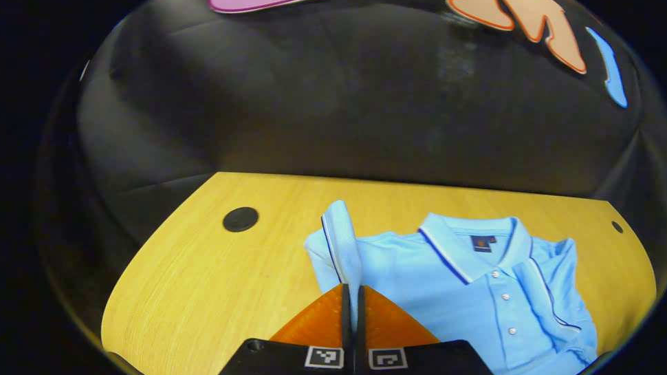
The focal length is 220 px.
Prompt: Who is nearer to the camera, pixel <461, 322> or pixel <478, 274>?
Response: The nearer to the camera, of pixel <461, 322> and pixel <478, 274>, is pixel <461, 322>.

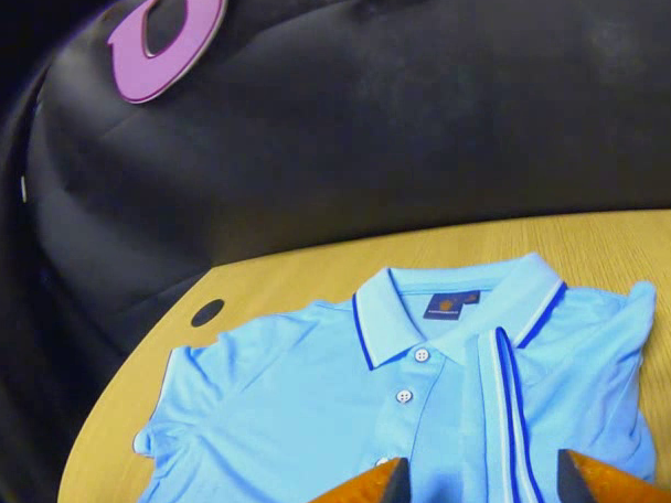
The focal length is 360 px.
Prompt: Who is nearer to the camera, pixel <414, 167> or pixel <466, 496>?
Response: The nearer to the camera, of pixel <414, 167> and pixel <466, 496>, is pixel <466, 496>.

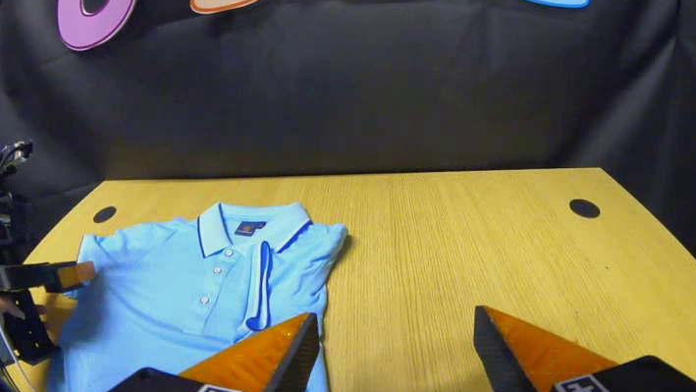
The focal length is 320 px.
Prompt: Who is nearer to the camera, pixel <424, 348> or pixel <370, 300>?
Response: The nearer to the camera, of pixel <424, 348> and pixel <370, 300>, is pixel <424, 348>.

